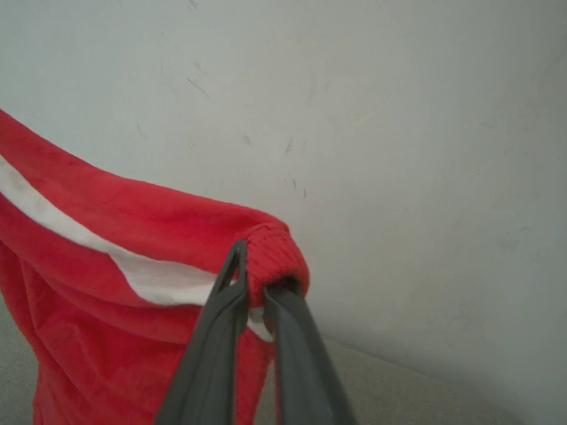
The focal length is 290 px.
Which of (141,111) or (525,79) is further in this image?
(141,111)

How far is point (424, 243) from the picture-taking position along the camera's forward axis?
399 millimetres

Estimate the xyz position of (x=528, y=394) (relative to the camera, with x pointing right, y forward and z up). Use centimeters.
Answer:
(38.6, 47.3, -28.7)

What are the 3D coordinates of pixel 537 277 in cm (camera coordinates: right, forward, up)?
(30.6, 37.0, -7.8)

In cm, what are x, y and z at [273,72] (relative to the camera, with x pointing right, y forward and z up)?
(-1.2, 34.8, 16.7)

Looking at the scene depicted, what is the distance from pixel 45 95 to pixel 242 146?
0.42 metres

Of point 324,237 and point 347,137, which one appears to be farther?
point 324,237

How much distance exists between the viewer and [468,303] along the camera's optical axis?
0.42 metres

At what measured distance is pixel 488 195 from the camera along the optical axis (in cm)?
34.1

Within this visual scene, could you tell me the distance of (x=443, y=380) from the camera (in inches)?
20.63

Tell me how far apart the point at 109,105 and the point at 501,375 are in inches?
30.18

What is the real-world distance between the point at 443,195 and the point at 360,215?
3.95 inches

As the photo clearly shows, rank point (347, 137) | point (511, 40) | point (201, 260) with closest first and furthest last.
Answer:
point (201, 260), point (511, 40), point (347, 137)

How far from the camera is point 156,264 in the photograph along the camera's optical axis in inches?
5.17

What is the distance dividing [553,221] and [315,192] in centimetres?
26.4

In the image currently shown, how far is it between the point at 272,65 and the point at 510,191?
299mm

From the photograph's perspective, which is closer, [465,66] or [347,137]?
[465,66]

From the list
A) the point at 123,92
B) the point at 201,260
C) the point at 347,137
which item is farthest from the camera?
the point at 123,92

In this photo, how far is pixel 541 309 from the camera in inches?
15.35

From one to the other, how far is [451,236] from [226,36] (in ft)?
1.21

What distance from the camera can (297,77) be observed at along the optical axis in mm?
342

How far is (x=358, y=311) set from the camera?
1.676 feet

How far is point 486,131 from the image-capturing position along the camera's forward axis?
30.9cm
